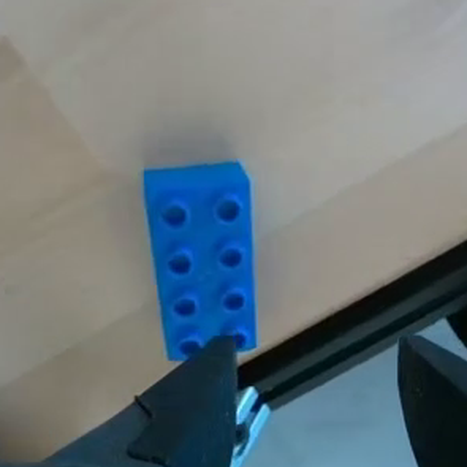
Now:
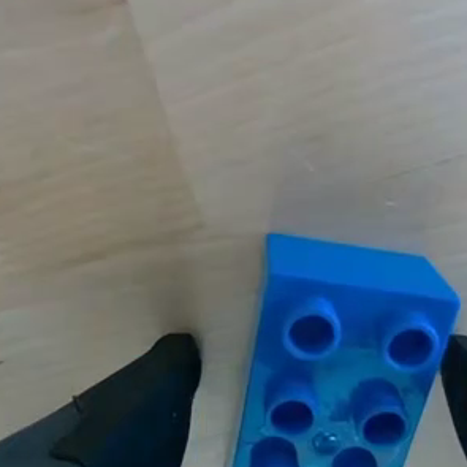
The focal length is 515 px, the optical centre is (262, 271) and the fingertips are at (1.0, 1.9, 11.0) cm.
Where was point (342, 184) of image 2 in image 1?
[177, 128]
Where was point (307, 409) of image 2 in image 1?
[187, 259]
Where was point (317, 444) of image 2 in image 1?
[199, 277]
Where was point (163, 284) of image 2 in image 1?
[94, 214]
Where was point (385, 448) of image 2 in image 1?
[236, 268]
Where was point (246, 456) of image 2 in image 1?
[164, 293]
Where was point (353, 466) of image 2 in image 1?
[223, 285]
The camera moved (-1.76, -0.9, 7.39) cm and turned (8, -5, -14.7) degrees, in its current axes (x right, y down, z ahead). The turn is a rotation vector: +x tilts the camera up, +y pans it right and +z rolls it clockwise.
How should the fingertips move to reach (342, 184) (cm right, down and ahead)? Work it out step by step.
In image 1: (177, 128)
Lens distortion: small
Corrected for the turn = (177, 128) rotated by (-8, 5, 14.7) degrees = (253, 193)
Disparity in x = 253 - 342 = -89 px
Pixels from centre = 253 - 262 = -9 px
Depth = (focal length * move right - pixels from centre * move ahead) / disparity = (515 * (-1.76) - (-9) * 7.39) / (-89) = (-906.4 - (-66.51)) / (-89) = -839.89 / (-89) = 9.4 cm
Right of the camera = (x - centre x) * depth / focal length = (342 - 262) * 9.4 / 515 = 1.5 cm
Down from the camera = (y - centre y) * depth / focal length = (184 - 271) * 9.4 / 515 = -1.6 cm
Offset = (right, down, depth) - fingertips = (1.5, -1.6, 9.4) - (1.0, 1.9, 11.0) = (0.5, -3.5, -1.6) cm
If I closed now, would that point be between the fingertips? no
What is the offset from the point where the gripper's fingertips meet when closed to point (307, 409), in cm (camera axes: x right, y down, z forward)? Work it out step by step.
In image 1: (187, 259)
Lens distortion: small
Corrected for the turn = (187, 259) rotated by (-8, 5, 14.7) degrees = (228, 317)
Disparity in y = 317 - 409 = -92 px
Pixels from centre = 317 - 271 = 46 px
Depth = (focal length * move down - pixels from centre * move ahead) / disparity = (515 * (-0.9) - 46 * 7.39) / (-92) = (-463.5 - 339.94) / (-92) = -803.44 / (-92) = 8.7 cm
Right of the camera = (x - centre x) * depth / focal length = (307 - 262) * 8.7 / 515 = 0.8 cm
Down from the camera = (y - centre y) * depth / focal length = (409 - 271) * 8.7 / 515 = 2.3 cm
Offset = (right, down, depth) - fingertips = (0.8, 2.3, 8.7) - (1.0, 1.9, 11.0) = (-0.2, 0.4, -2.3) cm
If I closed now, would that point be between the fingertips? yes
